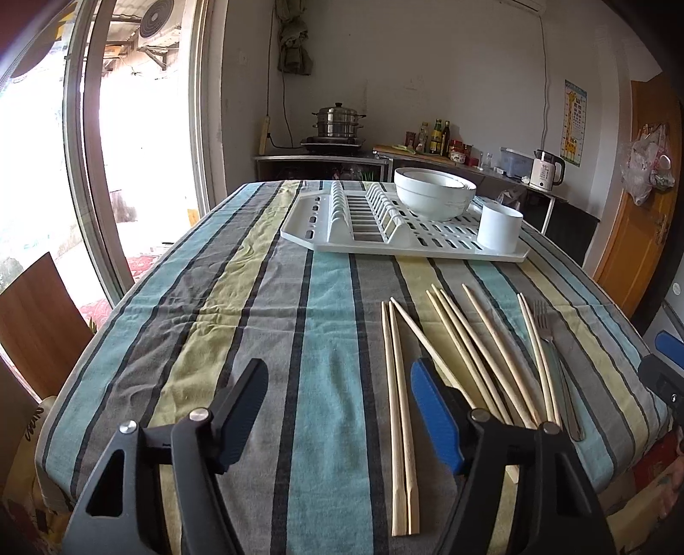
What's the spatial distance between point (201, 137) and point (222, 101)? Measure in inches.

Approx. 7.5 in

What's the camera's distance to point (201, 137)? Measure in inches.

Approx. 36.6 in

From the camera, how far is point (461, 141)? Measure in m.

Approx. 1.379 m

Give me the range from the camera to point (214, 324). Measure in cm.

Approx. 21.5 cm

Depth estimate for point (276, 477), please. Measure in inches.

Approx. 4.6 in

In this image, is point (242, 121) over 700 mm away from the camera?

Yes

